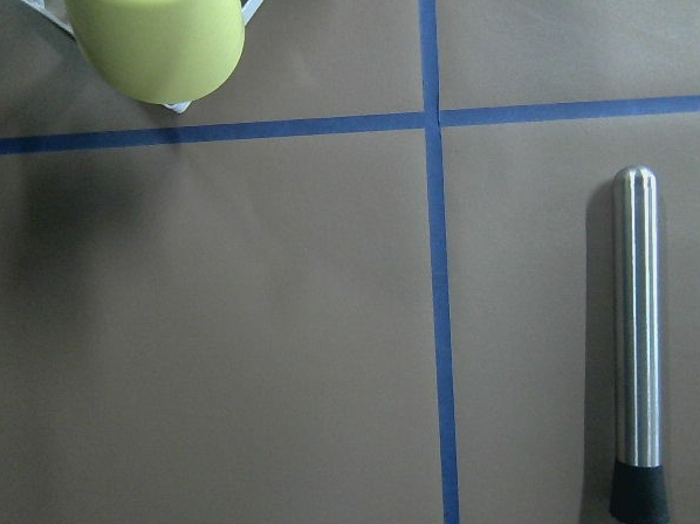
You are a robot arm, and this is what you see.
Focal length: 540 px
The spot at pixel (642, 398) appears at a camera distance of 31.0 centimeters.
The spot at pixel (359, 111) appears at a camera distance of 33.1 centimeters.
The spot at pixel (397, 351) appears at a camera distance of 33.5 centimeters.
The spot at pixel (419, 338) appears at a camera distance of 33.4 centimeters.
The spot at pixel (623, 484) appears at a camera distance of 31.4 centimeters.
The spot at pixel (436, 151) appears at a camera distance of 33.0 centimeters.
